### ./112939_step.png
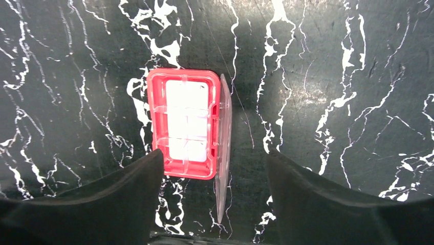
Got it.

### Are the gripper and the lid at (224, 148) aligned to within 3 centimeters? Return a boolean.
False

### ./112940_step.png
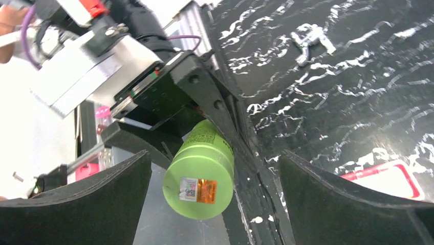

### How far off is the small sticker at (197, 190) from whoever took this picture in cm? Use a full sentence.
The scene depth at the small sticker at (197, 190) is 15.2 centimeters.

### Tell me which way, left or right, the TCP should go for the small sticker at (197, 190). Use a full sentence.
Relative to my fingers, the small sticker at (197, 190) is on my left.

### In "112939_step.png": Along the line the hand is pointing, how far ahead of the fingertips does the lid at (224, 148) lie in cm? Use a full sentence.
The forward offset of the lid at (224, 148) from the gripper's fingertips along the gripper's pointing direction is 4.5 centimeters.

